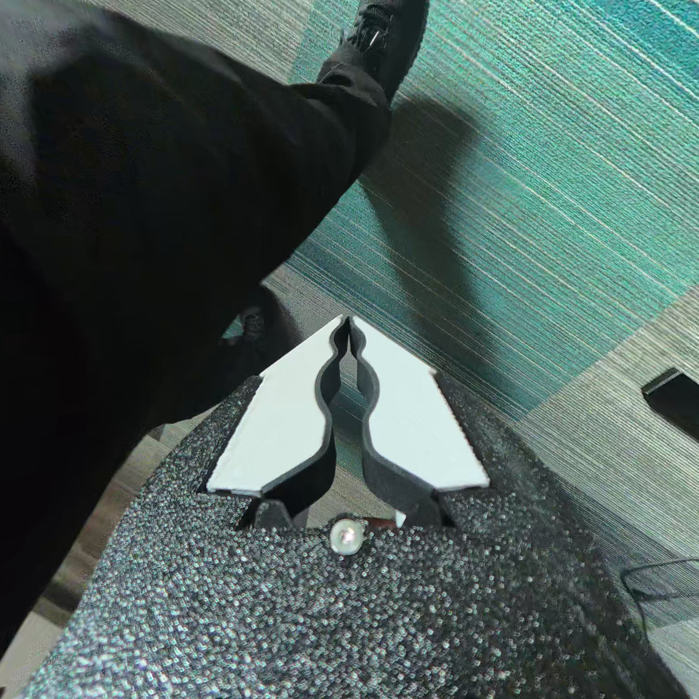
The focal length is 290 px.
**Question:** Let me know the depth of the spot at pixel (253, 105). In millimetres, please.
**Answer:** 190 mm

**Question:** Let me know the depth of the spot at pixel (608, 610). In millimetres, please.
**Answer:** 47 mm

**Question:** Let me know the depth of the spot at pixel (120, 129). In millimetres, please.
**Answer:** 117 mm

**Question:** Let me know the depth of the spot at pixel (645, 96). In millimetres, please.
**Answer:** 499 mm

**Question:** Let me know the depth of the spot at pixel (79, 148). In millimetres, please.
**Answer:** 106 mm

**Question:** Let me know the depth of the spot at pixel (95, 369). In millimetres, please.
**Answer:** 124 mm

**Question:** i need the depth for the spot at pixel (303, 582)
In millimetres, please.
**Answer:** 46 mm

